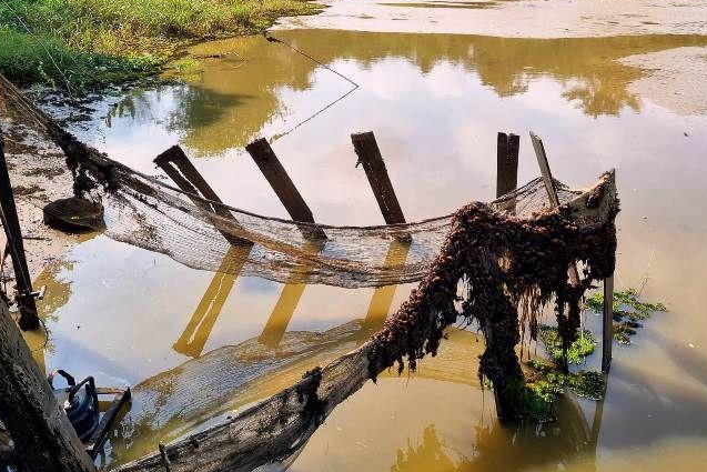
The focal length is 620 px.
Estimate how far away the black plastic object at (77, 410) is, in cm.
300.2
